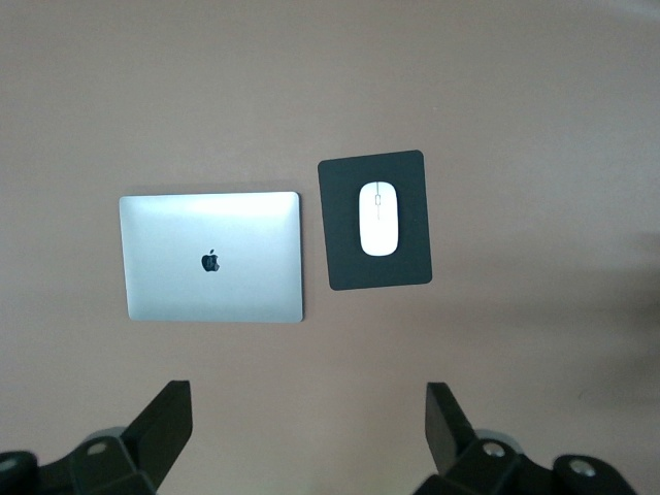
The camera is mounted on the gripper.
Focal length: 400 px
Can you tell how far the mouse at <380, 218> is from the camera? A rough figure will do. 61 cm
how far away is the spot at <146, 262> from the camera in this shot
A rough figure will do. 67 cm
How far from the spot at <596, 406> is the mouse at <380, 218>? A rough figure will do. 46 cm
Not the pixel distance, the real one: how far is the spot at <146, 262> from the spot at <149, 146>? A rough figure will do. 19 cm
Please give distance of the spot at <363, 465> from the spot at <551, 265>. A rough figure will do. 45 cm
